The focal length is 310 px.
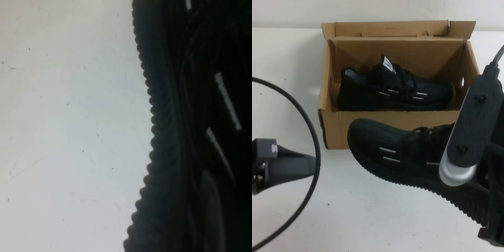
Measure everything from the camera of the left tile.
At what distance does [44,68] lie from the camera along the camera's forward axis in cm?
34.2

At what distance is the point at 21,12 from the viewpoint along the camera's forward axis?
1.118ft

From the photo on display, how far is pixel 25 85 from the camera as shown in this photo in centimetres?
33.4

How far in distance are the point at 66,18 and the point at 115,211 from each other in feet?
0.735

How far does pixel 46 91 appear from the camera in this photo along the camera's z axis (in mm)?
340

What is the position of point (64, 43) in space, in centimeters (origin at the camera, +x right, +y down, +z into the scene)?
(-6.9, -9.2, 35.2)

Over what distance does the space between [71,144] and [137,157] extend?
78 millimetres

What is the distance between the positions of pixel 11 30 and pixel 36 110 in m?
0.090

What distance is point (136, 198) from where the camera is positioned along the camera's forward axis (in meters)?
0.359

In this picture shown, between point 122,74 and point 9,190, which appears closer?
point 9,190

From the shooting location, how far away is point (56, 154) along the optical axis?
33.6 cm

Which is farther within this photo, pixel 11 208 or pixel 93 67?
pixel 93 67

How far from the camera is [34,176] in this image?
326 mm

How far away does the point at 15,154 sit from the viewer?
32.2cm

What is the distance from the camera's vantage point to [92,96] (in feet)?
1.165

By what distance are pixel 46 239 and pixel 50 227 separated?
0.013 meters

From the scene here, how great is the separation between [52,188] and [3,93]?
0.113 meters

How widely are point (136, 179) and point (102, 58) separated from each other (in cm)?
14.5

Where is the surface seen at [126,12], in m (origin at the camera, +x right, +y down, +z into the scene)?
(0.001, -0.135, 0.379)

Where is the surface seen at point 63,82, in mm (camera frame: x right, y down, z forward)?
(-69, -49, 347)

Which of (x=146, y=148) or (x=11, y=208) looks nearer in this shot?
(x=11, y=208)
